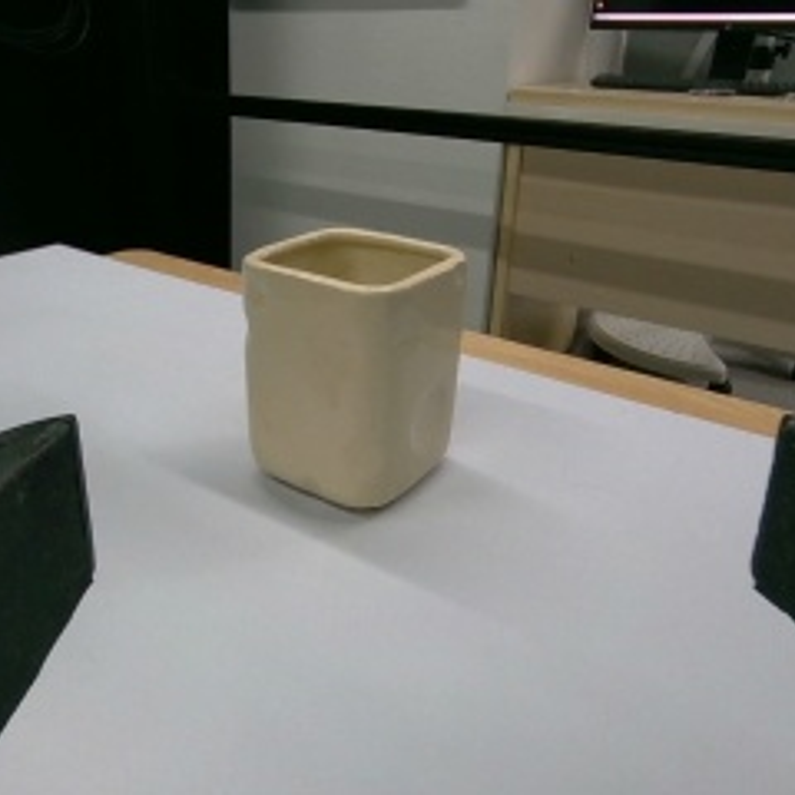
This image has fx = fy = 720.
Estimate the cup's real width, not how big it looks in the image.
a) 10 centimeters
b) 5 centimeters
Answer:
a) 10 centimeters
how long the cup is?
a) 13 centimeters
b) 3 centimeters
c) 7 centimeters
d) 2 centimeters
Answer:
a) 13 centimeters
